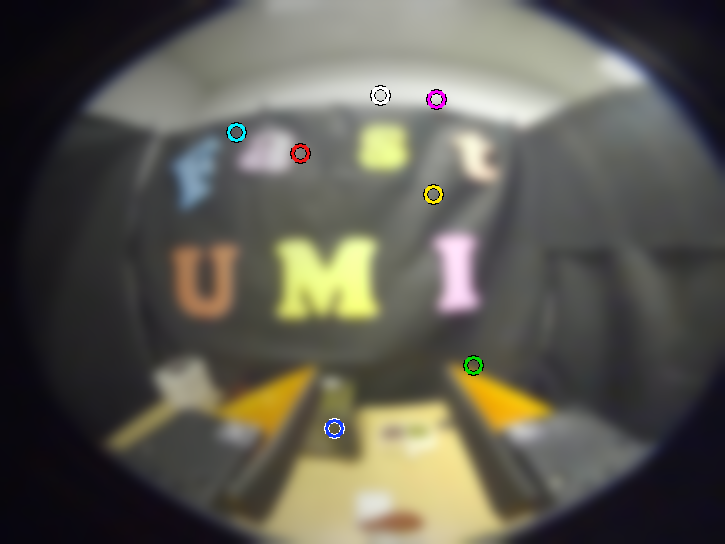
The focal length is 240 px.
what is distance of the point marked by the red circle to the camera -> 844 millimetres.
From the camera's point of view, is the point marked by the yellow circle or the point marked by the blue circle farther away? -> The point marked by the yellow circle.
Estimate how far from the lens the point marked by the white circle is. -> 836 millimetres.
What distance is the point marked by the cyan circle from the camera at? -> 830 millimetres.
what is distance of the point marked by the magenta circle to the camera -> 821 millimetres.
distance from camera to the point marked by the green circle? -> 786 millimetres.
